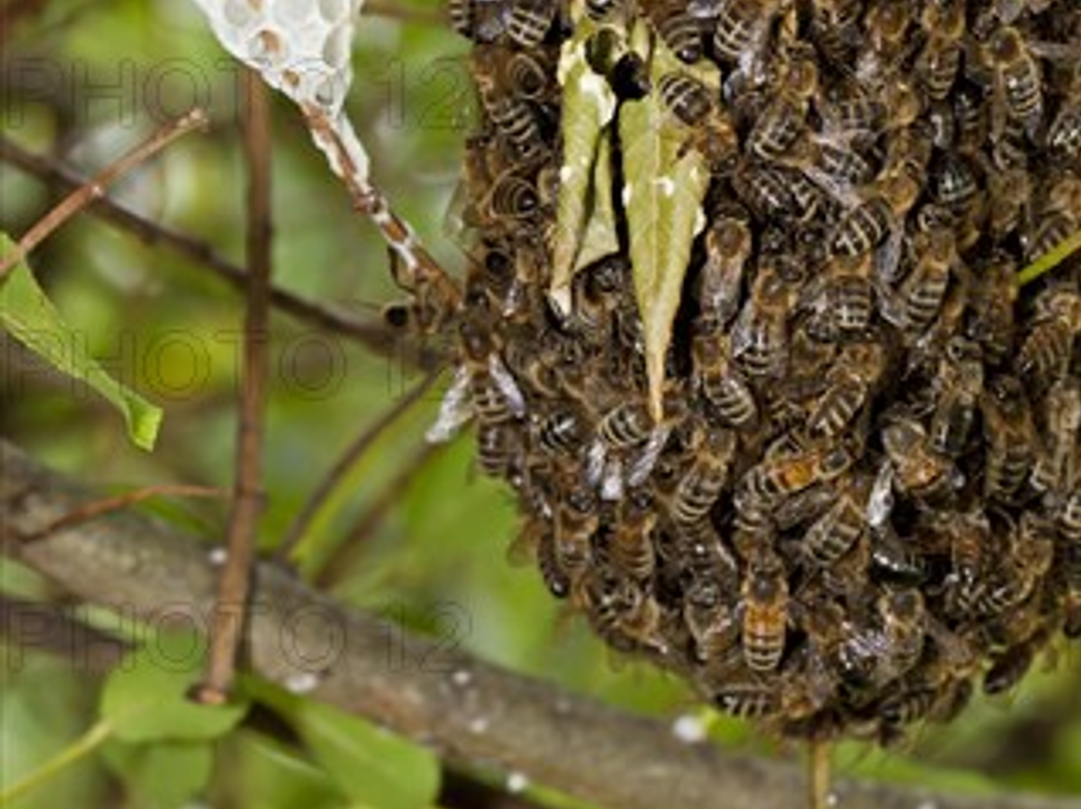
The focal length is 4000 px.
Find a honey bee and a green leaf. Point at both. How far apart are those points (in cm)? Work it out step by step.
Honey bee: at (1007, 436), depth ≈ 46.5 cm
Green leaf: at (661, 205), depth ≈ 45.1 cm
Offset in the image plane ≈ 4.8 cm
Depth offset = 46.5 − 45.1 = 1.4 cm
Total distance = √(offset in the image plane² + depth offset²) = √(4.8² + 1.4²) = 5.0 cm
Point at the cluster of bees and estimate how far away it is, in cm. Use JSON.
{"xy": [827, 127], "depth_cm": 45.3}
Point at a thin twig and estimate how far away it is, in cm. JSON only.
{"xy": [246, 409], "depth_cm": 55.4}
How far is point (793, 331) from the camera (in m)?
0.458
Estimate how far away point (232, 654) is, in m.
0.555
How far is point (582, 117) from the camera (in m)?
0.456
